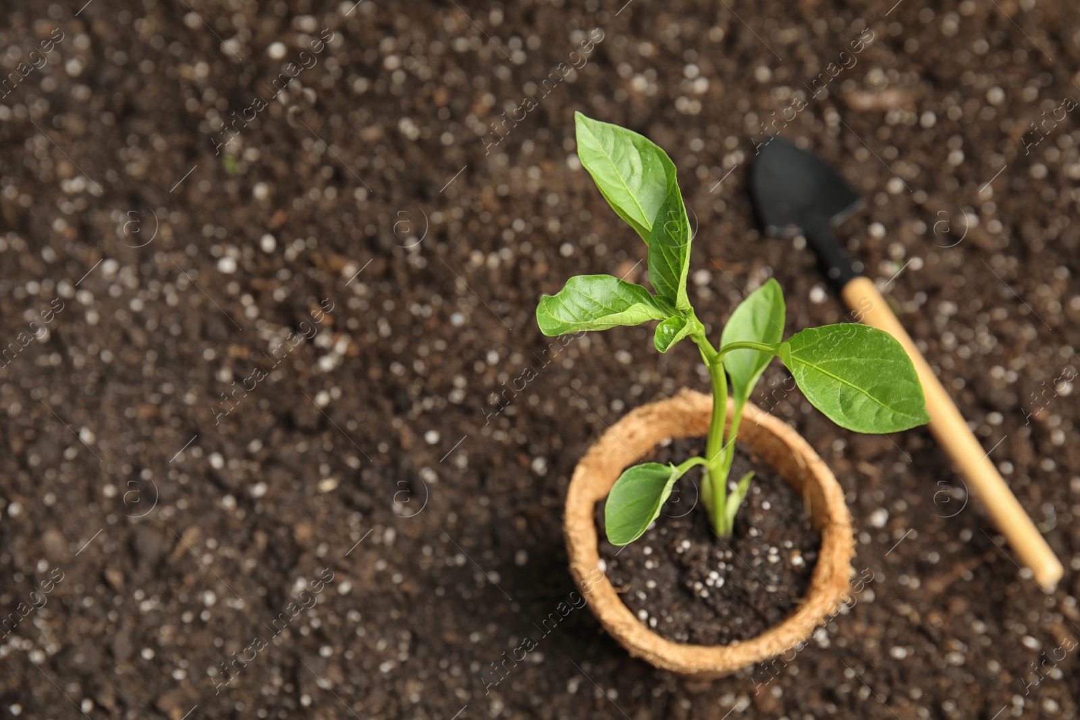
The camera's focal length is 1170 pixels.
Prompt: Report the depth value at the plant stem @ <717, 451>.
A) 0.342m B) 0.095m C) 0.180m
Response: A) 0.342m

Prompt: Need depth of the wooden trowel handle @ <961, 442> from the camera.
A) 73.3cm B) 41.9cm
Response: B) 41.9cm

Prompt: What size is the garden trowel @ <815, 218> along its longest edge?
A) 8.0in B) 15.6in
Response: A) 8.0in

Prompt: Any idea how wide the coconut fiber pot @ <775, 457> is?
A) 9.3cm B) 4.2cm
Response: A) 9.3cm

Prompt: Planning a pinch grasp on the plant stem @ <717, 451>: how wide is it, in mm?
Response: 6mm

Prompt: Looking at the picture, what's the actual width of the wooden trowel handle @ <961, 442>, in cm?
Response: 1.1cm

